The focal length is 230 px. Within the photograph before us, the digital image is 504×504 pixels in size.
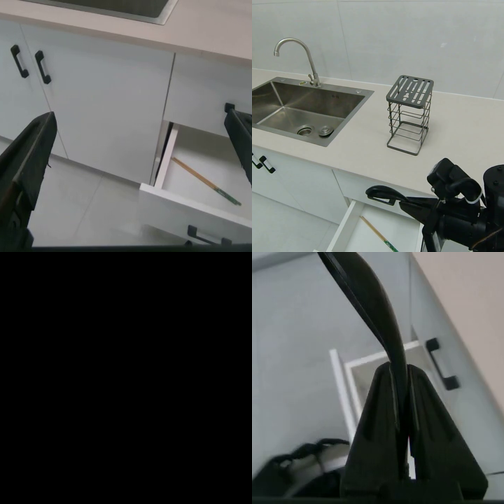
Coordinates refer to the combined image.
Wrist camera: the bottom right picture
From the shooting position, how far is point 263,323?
142.1 cm

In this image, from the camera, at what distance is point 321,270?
1.503m

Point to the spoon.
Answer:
(369,300)

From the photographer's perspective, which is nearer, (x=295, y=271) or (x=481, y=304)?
(x=481, y=304)

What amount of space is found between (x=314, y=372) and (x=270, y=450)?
43.3 centimetres

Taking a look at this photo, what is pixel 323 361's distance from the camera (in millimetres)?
1222

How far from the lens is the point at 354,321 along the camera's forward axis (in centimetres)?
127.7

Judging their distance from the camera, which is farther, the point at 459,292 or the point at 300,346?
the point at 300,346

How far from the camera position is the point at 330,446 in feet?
2.730

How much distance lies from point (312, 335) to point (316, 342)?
0.060 meters

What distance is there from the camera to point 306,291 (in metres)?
1.451

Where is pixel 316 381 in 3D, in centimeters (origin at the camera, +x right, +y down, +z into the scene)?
(-31.5, 1.9, 118.3)

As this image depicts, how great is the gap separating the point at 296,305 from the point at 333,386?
629 millimetres

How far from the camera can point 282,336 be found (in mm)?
1347

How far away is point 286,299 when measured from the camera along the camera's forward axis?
1456 mm

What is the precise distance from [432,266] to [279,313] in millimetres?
1313

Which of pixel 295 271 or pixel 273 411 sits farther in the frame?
pixel 295 271

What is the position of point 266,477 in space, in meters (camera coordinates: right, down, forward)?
(-0.371, 0.334, 0.768)
